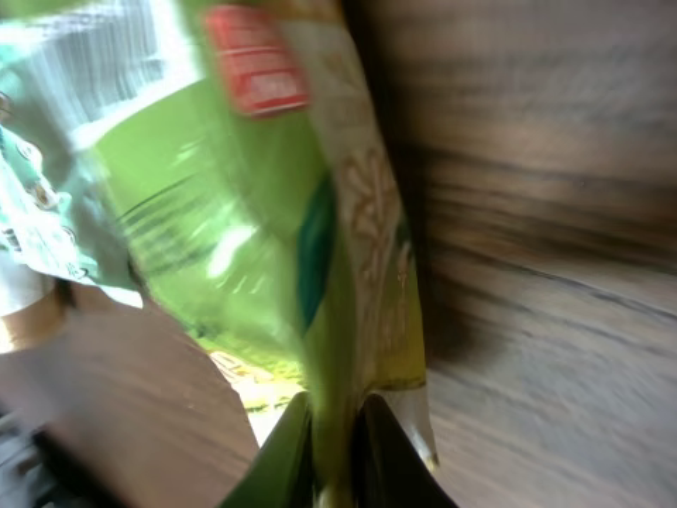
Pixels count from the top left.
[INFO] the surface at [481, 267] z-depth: 11.0 centimeters.
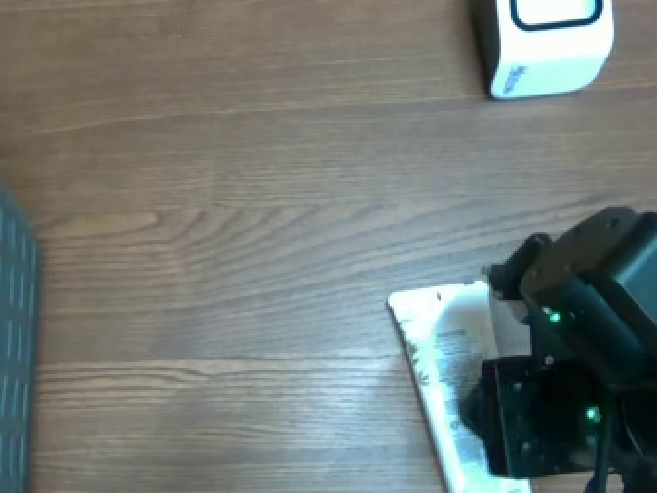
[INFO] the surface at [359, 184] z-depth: 53.3 centimeters.
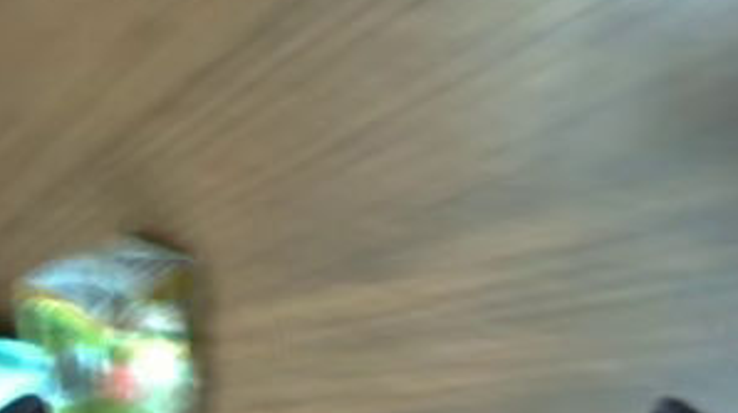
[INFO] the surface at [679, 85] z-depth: 22.8 centimeters.
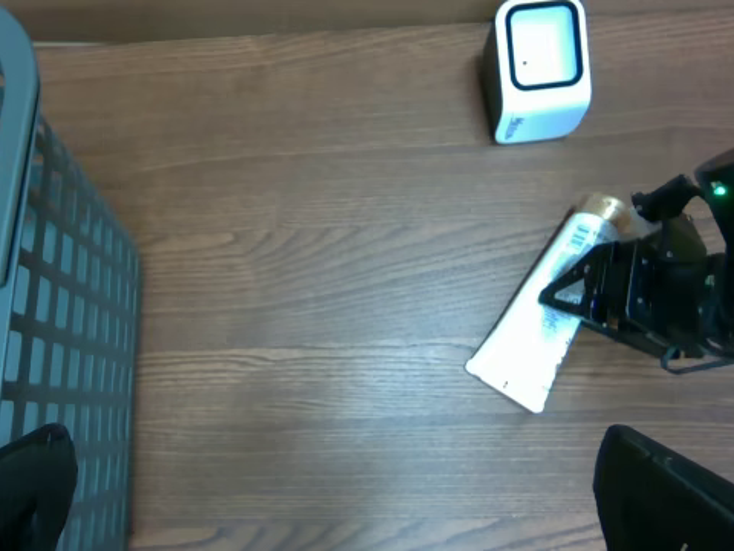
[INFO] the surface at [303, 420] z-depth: 47.0 centimeters.
